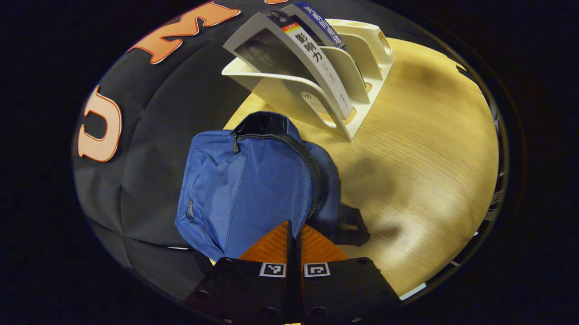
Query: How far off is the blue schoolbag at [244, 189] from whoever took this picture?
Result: About 224 millimeters.
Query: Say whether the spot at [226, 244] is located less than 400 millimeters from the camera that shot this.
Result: yes
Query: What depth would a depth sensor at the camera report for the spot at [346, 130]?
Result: 193 millimeters, roughly.
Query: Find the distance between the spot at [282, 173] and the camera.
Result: It's about 193 millimeters away.
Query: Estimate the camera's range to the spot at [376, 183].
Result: It's 179 millimeters away.
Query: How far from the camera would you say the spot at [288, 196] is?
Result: It's about 176 millimeters away.
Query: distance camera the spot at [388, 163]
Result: Around 177 millimeters.
